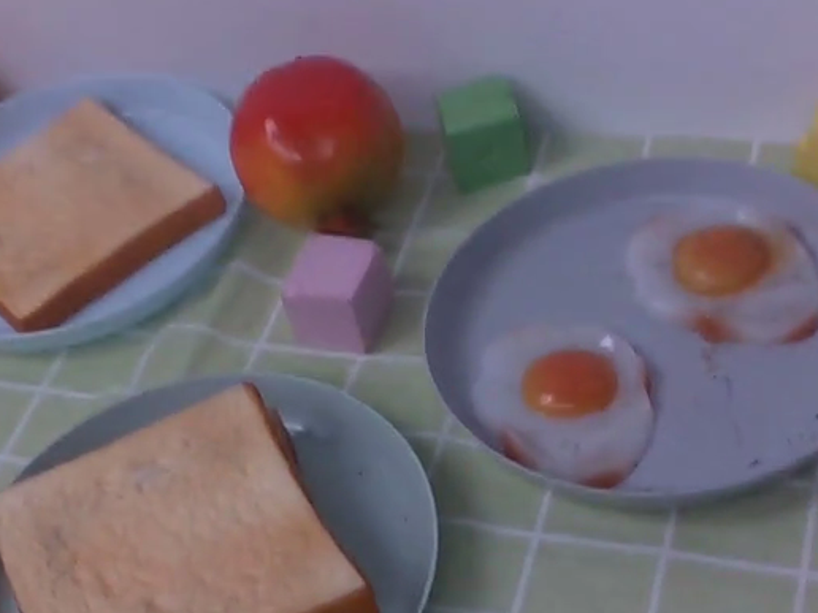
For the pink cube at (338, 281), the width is 5 centimetres.
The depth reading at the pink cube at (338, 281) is 60 centimetres.
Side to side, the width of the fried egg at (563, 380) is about 7 centimetres.
